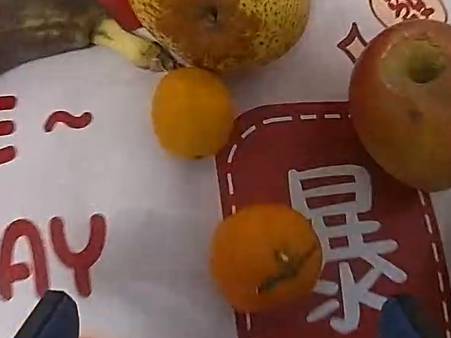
Q1. If someone named the wrong side of the apple for the tangerine at column 264, row 259 from the camera's view, which side would a correction say: left or right?
Options: right | left
A1. left

Q2. If I'm looking into the lens and want the apple moved next to the tangerine at column 264, row 259, do I move it to my right or left?
Options: left | right
A2. right

